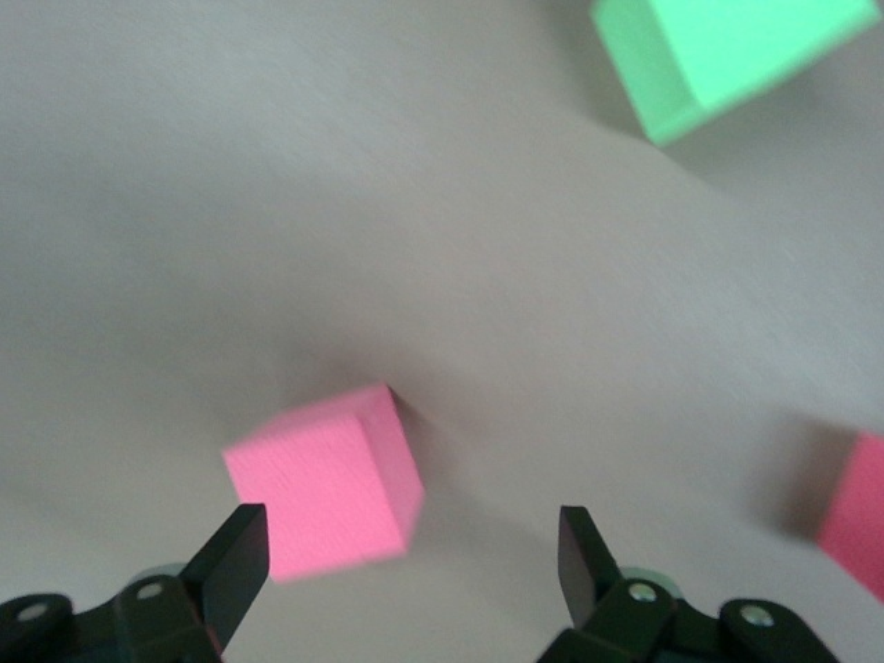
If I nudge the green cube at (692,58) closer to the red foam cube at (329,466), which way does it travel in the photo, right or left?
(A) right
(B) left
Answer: (B)
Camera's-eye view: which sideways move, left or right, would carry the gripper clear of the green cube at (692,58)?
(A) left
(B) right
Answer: (A)
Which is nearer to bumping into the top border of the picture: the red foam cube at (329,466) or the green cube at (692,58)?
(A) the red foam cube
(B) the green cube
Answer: (B)
